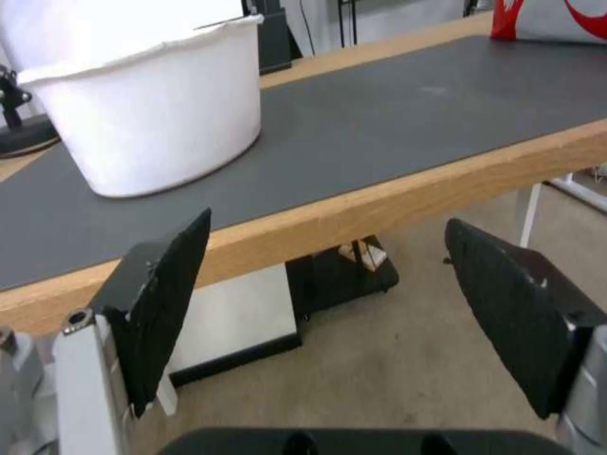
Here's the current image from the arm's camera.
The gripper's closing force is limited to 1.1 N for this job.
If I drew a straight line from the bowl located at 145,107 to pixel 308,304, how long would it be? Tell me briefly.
105 cm

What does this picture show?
A gripper with two black fingers is open in front of a dark-topped table with a wooden edge, on which a large white container sits.

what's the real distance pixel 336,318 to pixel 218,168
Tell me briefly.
Close to 100 cm.

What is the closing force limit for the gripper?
The closing force limit is 1.1 N.

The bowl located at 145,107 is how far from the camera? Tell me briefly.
Its depth is about 25 cm.

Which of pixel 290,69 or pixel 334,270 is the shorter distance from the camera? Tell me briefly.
The nearer one is pixel 290,69.

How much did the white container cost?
The photo doesn't show what it cost, so I can't tell.

